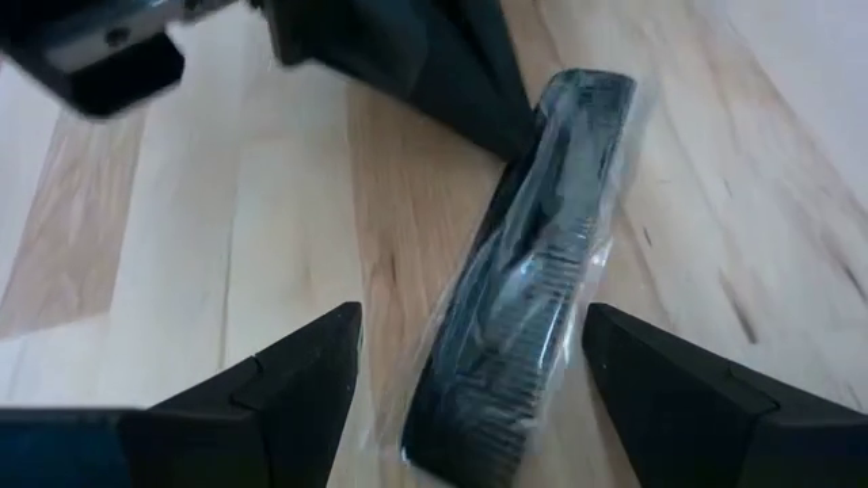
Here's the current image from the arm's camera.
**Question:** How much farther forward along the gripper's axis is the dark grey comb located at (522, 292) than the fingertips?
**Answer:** 1.1cm

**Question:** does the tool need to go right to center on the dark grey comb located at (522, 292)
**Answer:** Yes

